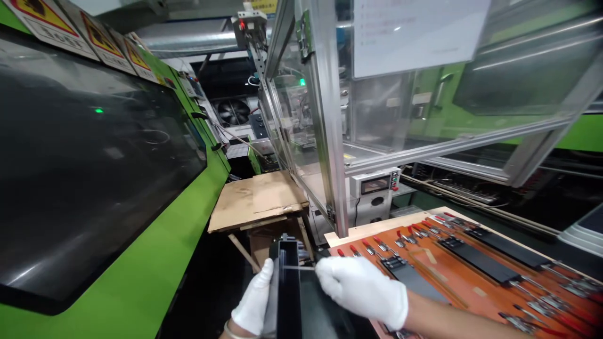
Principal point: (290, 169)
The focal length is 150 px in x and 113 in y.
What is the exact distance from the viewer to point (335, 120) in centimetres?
24.9

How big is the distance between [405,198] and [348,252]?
1.180 m

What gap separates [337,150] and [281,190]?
65.6 cm

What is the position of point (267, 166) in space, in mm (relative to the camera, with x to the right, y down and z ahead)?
(-581, -110, 3696)

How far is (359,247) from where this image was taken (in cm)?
73.1

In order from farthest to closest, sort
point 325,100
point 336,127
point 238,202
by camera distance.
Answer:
point 238,202, point 336,127, point 325,100

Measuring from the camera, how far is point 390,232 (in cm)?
77.3

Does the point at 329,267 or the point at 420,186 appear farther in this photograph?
the point at 420,186

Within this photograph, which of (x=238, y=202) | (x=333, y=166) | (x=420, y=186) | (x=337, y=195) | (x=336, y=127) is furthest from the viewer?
(x=420, y=186)

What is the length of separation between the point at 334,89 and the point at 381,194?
3.890ft

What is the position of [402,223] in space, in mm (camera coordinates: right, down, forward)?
(654, 418, 874)

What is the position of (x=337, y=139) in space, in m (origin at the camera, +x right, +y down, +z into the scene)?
(0.084, -0.075, 0.269)

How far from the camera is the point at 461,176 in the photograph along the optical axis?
1602mm

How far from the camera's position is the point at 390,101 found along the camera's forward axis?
33.89 inches

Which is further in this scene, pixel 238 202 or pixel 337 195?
pixel 238 202

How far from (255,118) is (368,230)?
4.214m

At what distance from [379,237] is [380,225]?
0.159m

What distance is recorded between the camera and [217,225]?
68.7 cm

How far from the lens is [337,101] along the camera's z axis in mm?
233

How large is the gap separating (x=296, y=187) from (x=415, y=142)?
6.854ft

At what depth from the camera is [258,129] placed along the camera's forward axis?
4212mm

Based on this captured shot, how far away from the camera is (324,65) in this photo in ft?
0.681
